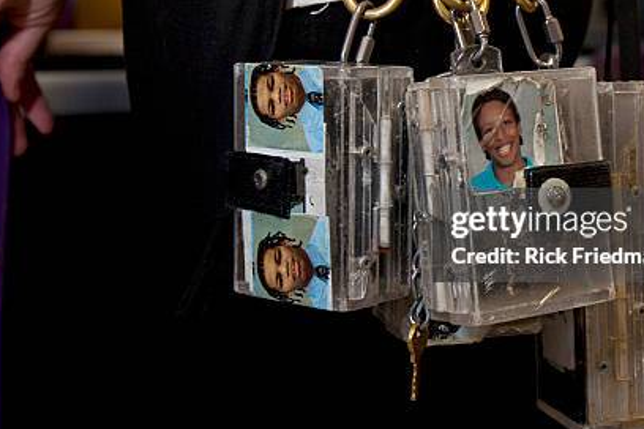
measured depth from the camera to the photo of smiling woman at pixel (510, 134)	104 centimetres
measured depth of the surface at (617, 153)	110 centimetres
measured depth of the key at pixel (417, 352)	107 centimetres
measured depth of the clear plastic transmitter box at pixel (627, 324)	111 centimetres
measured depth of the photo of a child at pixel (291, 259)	105 centimetres
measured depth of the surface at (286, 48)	110 centimetres
